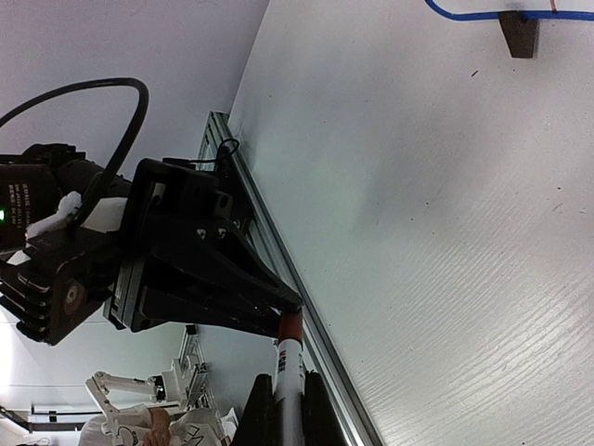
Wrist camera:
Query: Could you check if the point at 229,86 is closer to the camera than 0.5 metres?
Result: Nope
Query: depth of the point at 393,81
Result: 25.2 centimetres
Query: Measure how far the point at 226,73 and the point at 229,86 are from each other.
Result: 3.0 centimetres
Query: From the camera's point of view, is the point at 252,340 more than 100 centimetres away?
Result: Nope
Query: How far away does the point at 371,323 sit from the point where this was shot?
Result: 27.7 centimetres
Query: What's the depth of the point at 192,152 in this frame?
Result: 67.9 centimetres
